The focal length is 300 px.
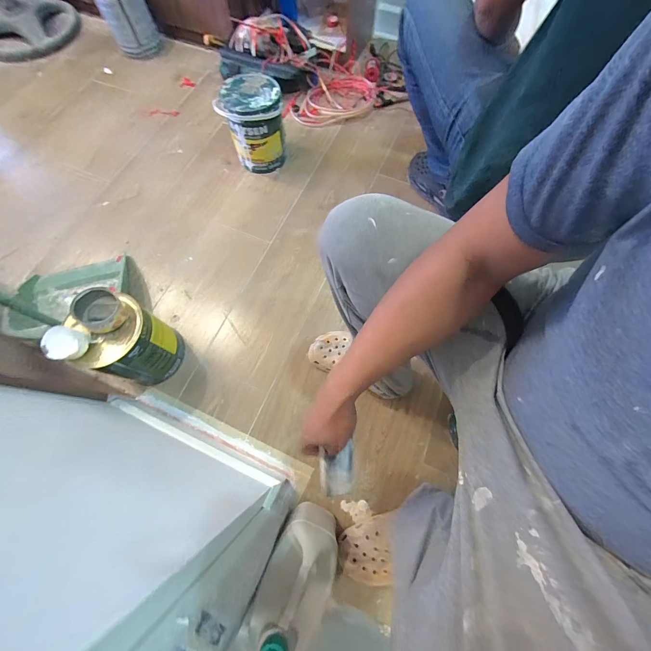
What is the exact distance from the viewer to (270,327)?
844 millimetres

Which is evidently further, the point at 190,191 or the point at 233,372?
the point at 190,191

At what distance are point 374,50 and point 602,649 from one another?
5.594ft

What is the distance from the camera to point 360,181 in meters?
1.00

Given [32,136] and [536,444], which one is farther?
[32,136]

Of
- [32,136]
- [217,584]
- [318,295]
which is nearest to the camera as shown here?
[217,584]

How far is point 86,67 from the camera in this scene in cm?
117.1

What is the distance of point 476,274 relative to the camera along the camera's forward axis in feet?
0.98

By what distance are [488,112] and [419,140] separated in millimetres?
589

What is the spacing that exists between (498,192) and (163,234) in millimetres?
969

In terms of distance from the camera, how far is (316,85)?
114.7cm

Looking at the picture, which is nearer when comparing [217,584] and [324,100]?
[217,584]

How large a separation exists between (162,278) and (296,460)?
64.2 cm

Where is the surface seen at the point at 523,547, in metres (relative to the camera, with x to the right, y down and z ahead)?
(0.188, 0.211, 0.287)

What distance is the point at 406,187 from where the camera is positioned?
39.00 inches

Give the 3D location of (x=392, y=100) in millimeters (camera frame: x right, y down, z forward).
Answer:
(250, -845, 1134)

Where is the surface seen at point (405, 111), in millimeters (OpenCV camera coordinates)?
(287, -767, 1082)

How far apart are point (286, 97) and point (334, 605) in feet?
4.91

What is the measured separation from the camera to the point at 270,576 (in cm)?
47.9

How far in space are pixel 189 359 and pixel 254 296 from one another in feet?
0.80

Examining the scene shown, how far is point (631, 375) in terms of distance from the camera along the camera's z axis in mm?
232

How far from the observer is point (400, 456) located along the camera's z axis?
722 mm

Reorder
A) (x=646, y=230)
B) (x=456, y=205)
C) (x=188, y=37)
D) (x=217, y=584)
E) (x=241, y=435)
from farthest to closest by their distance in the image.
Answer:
(x=188, y=37)
(x=241, y=435)
(x=456, y=205)
(x=217, y=584)
(x=646, y=230)
